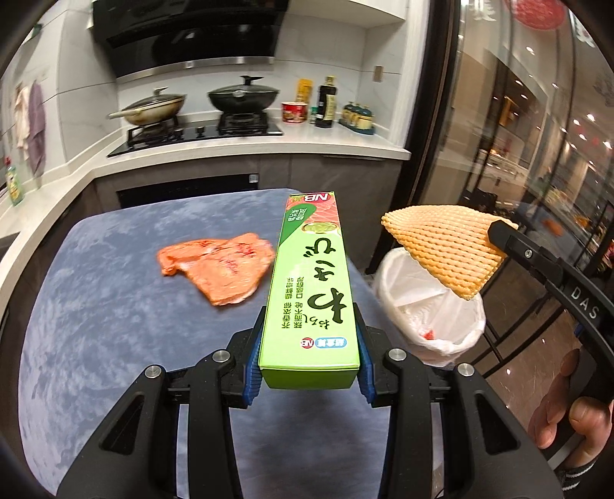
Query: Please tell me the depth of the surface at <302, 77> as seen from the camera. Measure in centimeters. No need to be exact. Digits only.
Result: 107
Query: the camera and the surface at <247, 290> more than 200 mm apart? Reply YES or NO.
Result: YES.
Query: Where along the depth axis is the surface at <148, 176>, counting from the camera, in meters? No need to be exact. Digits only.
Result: 0.69
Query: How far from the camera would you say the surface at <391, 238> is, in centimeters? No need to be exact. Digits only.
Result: 118
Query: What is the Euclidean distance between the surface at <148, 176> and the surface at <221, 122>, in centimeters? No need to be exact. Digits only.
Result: 38
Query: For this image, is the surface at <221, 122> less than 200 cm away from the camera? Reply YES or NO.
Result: YES.
